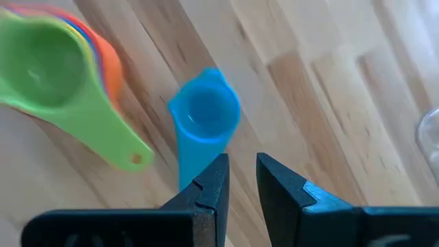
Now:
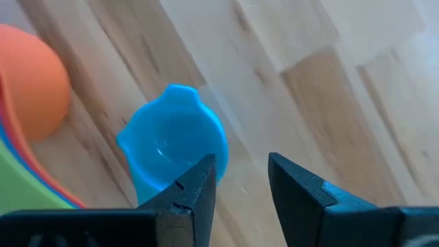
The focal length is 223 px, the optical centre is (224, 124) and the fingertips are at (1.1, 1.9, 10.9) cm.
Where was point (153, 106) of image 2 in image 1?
[193, 85]
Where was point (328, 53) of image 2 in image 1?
[294, 54]
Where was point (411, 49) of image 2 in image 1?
[339, 54]
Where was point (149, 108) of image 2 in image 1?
[191, 86]
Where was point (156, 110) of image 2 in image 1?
[195, 88]
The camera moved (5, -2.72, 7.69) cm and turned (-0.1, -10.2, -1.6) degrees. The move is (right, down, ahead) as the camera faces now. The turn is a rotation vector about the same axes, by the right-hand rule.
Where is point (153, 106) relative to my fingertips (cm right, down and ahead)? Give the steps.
Match in image 1: (193, 85)
Lens distortion: small
Corrected for the turn = (193, 85) rotated by (0.1, 10.2, 1.6) degrees = (234, 85)
Shift in x = 234 − 153 = 81 px
Pixels from centre = 234 − 224 = 10 px
Depth = (focal length × move right − pixels from centre × move ahead) ÷ shift = (223 × 5 − 10 × 7.69) ÷ 81 = (1115 − 76.9) ÷ 81 = 1038.1 ÷ 81 = 12.8 cm
Right of the camera = (x − centre x) × depth ÷ focal length = (153 − 224) × 12.8 ÷ 223 = -4.1 cm
Down from the camera = (y − centre y) × depth ÷ focal length = (106 − 124) × 12.8 ÷ 223 = -1.0 cm
Offset = (right, down, depth) − fingertips = (-4.1, -1.0, 12.8) − (1.1, 1.9, 10.9) = (-5.2, -2.9, 1.9) cm
Would the fingertips close on that exact spot? no
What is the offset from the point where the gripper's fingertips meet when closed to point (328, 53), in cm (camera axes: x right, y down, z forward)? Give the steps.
Match in image 1: (294, 54)
Lens distortion: small
Corrected for the turn = (294, 54) rotated by (0.1, 10.2, 1.6) degrees = (343, 51)
Shift in x = 343 − 328 = 15 px
Pixels from centre = 343 − 224 = 119 px
Depth = (focal length × move right − pixels from centre × move ahead) ÷ shift = (223 × 5 − 119 × 7.69) ÷ 15 = (1115 − 915.11) ÷ 15 = 199.89 ÷ 15 = 13.3 cm
Right of the camera = (x − centre x) × depth ÷ focal length = (328 − 224) × 13.3 ÷ 223 = 6.2 cm
Down from the camera = (y − centre y) × depth ÷ focal length = (53 − 124) × 13.3 ÷ 223 = -4.2 cm
Offset = (right, down, depth) − fingertips = (6.2, -4.2, 13.3) − (1.1, 1.9, 10.9) = (5.1, -6.1, 2.4) cm
Would the fingertips close on that exact spot? no
